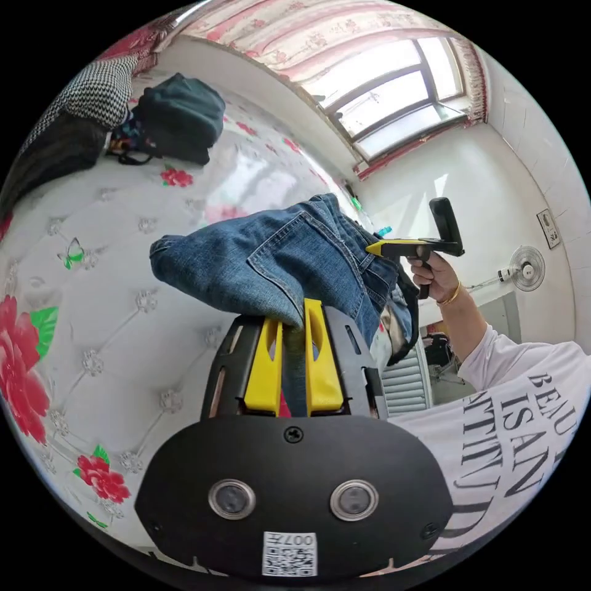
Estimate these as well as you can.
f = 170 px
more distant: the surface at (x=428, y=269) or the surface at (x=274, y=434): The surface at (x=428, y=269)
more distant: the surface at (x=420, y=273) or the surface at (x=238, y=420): The surface at (x=420, y=273)
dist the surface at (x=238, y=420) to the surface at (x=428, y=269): 33.8 cm
